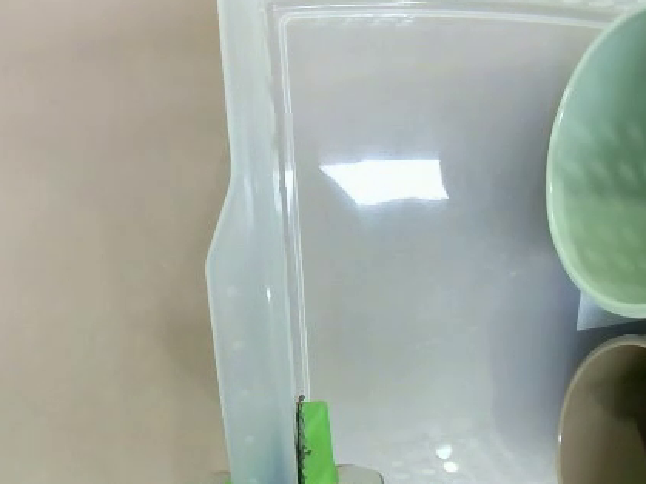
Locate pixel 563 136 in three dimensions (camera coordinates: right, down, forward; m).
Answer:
(0.078, -0.034, 0.167)

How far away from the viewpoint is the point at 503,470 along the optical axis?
220 millimetres

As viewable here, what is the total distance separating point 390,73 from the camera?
17.6cm

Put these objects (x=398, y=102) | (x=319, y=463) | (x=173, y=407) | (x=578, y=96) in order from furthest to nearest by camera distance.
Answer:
(x=173, y=407)
(x=398, y=102)
(x=578, y=96)
(x=319, y=463)

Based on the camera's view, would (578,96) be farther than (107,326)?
No

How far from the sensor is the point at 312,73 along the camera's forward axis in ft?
0.58

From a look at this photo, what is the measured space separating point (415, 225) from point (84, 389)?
0.472 ft

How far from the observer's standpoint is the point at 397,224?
0.636ft

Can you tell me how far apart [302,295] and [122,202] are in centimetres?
7.2

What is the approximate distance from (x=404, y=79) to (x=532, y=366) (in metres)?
0.12

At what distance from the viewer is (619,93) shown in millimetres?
155

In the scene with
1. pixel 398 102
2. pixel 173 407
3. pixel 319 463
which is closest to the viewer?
pixel 319 463

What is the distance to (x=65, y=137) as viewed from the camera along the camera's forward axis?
0.595 feet

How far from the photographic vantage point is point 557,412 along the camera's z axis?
21.8 centimetres

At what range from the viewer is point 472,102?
18.3 cm

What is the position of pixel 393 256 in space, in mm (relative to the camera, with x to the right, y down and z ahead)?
(25, 5, 197)

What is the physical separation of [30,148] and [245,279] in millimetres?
128

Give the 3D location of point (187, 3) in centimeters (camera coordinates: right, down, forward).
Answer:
(-4.4, -8.1, 17.3)

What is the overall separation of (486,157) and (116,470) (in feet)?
0.64

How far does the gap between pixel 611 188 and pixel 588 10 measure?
0.206 ft

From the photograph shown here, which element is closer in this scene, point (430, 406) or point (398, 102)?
point (398, 102)

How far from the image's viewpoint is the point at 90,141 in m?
0.18

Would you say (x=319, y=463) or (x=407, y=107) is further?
(x=407, y=107)
